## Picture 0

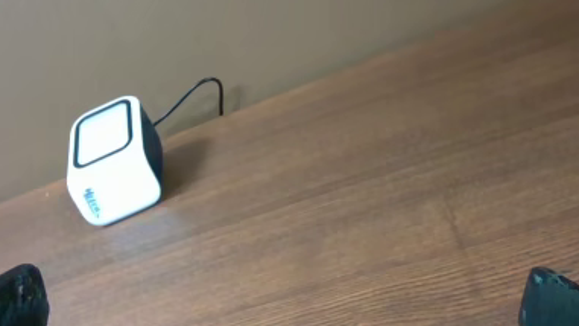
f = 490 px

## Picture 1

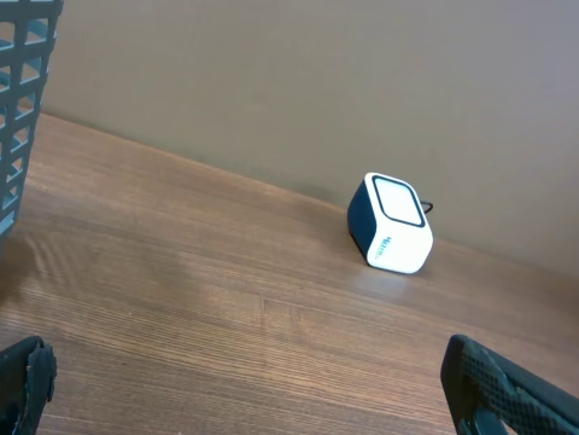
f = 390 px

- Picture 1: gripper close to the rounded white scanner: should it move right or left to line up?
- right
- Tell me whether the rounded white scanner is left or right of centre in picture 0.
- left
